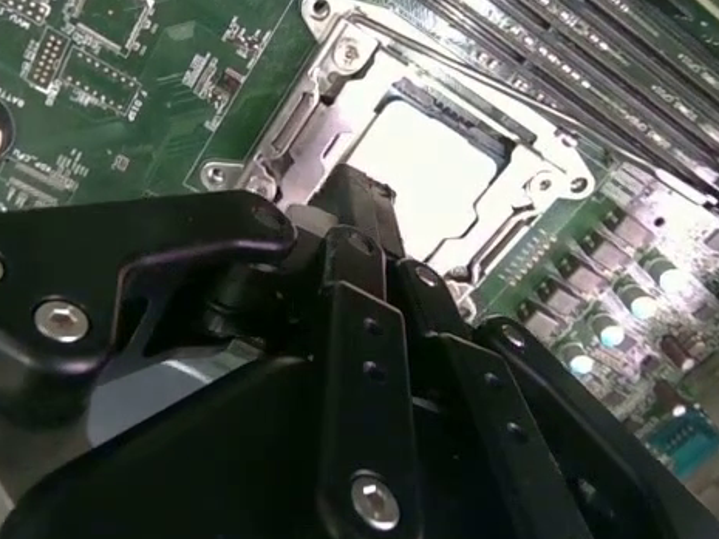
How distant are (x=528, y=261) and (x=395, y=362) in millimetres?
130

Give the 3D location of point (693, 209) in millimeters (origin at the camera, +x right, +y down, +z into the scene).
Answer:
(106, -20, 202)

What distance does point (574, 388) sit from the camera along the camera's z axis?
0.114 metres

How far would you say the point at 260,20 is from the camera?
0.159 metres

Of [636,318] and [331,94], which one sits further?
[636,318]

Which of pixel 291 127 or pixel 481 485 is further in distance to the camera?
pixel 291 127

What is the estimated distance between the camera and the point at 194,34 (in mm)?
159

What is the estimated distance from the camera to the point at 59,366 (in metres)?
0.064

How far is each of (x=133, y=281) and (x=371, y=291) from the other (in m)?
0.042

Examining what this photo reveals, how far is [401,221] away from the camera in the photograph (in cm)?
18.6

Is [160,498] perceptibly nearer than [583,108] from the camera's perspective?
Yes

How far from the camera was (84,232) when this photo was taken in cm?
8.2

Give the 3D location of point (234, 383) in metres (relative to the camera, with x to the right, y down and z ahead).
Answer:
(-0.016, 0.015, 0.080)

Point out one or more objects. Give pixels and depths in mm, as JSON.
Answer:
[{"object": "linkage", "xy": [361, 379], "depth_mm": 81}]

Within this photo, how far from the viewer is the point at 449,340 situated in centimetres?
10.2

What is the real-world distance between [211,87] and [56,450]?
12.4cm

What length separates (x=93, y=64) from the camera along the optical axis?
160mm

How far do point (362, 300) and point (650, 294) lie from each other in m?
0.154
